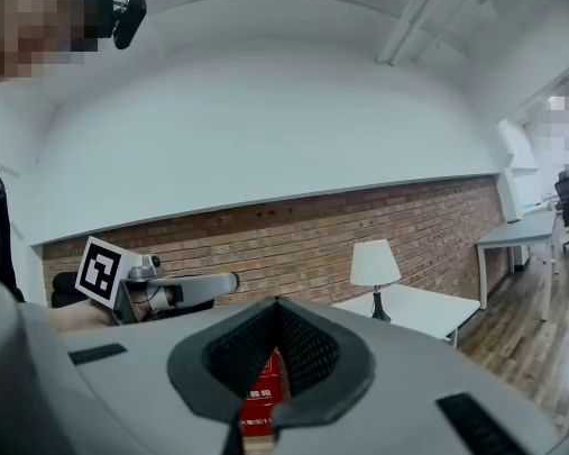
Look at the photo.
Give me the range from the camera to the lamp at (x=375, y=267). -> about 62.9 cm
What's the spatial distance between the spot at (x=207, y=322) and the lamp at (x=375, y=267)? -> about 69.5 cm
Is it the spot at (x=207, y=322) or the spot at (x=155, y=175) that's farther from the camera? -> the spot at (x=155, y=175)
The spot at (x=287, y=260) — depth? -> about 99.8 cm
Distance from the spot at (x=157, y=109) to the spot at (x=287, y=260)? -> about 134.9 cm
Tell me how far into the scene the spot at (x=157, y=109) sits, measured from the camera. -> about 84.6 cm
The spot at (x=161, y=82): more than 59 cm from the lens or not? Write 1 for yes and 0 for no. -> 1
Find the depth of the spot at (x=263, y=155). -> about 90.8 cm
